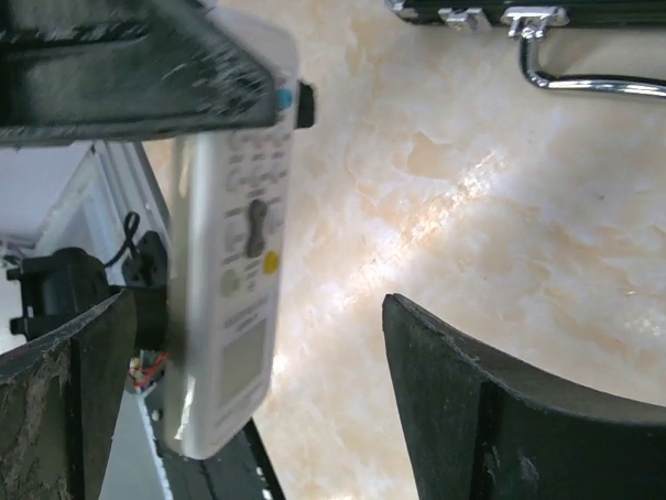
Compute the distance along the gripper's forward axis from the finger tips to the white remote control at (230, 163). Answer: Approx. 1.5 cm
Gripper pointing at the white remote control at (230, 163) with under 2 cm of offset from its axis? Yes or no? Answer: No
